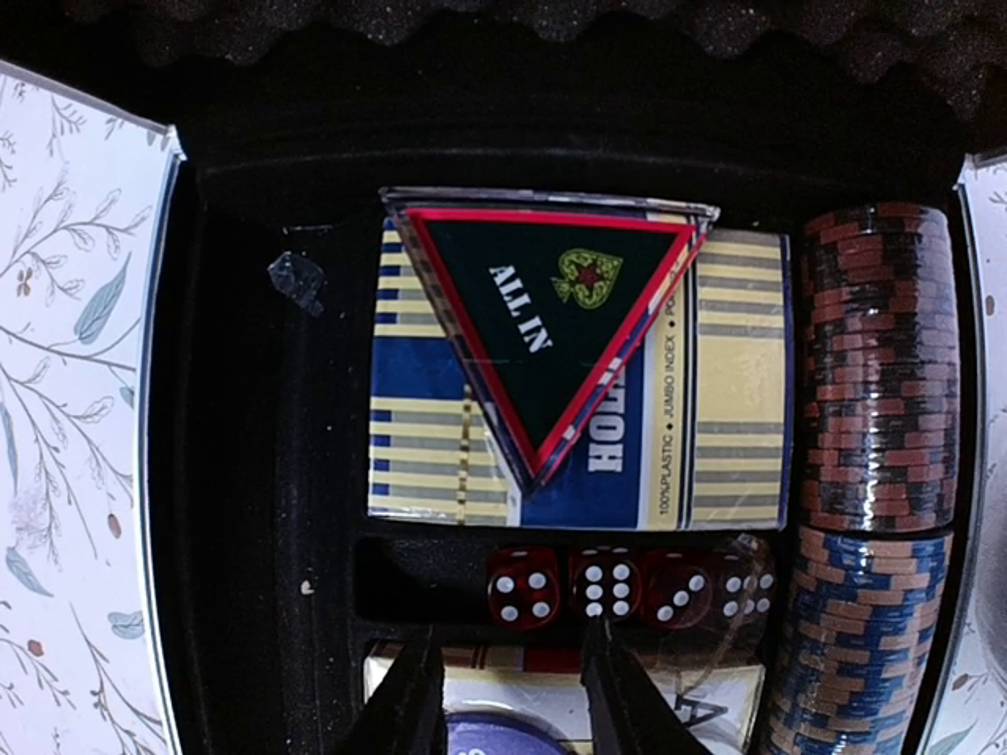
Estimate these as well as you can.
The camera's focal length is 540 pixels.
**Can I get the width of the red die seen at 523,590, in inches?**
Something like 0.6 in.

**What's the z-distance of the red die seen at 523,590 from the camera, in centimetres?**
I'd say 11.0 cm.

